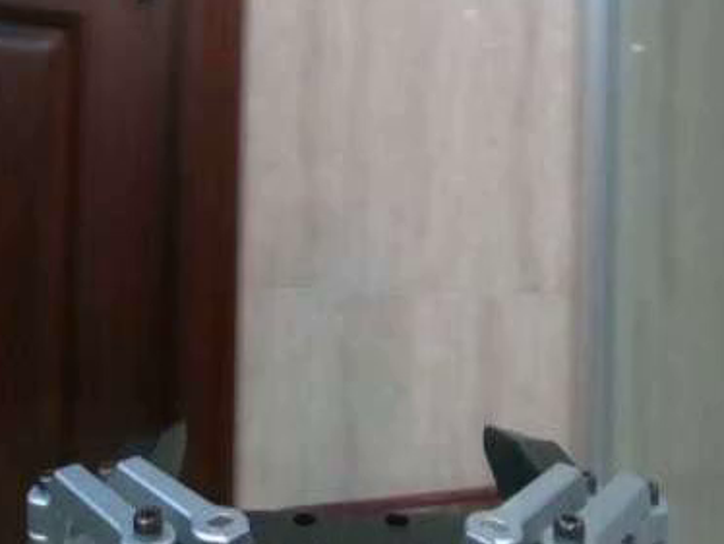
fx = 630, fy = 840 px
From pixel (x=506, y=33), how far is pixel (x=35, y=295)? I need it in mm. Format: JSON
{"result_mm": 694}
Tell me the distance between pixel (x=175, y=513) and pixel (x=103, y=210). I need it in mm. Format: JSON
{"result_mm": 723}
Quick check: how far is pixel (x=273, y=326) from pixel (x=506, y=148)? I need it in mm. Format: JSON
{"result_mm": 386}
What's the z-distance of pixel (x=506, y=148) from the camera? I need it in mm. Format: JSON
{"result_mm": 909}
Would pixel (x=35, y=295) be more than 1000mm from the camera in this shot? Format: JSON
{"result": false}
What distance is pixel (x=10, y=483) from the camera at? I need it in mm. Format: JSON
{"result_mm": 761}
